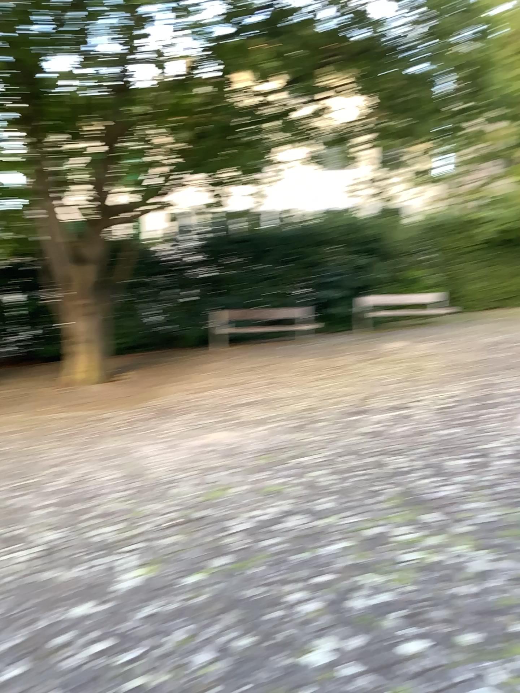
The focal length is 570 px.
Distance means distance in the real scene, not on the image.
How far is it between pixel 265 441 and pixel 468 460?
65.1 inches

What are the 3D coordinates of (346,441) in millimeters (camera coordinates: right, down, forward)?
(697, 813, 4562)

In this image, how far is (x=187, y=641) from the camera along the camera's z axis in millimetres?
2145

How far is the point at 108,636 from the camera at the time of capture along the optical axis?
221 centimetres

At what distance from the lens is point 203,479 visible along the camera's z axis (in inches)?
156

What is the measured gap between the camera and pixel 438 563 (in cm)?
255

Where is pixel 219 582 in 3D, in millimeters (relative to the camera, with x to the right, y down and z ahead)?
(-176, 1087, 2566)

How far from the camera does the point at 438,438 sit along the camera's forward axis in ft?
14.3

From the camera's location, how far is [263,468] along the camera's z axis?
4090mm

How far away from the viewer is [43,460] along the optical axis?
4738 mm

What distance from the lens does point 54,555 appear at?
117 inches

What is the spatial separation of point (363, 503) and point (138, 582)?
134 cm

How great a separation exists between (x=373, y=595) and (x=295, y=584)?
0.34 m

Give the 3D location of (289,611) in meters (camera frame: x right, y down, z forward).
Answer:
(0.12, 1.08, 2.28)

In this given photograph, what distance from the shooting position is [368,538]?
9.33ft

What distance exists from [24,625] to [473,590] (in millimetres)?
1829
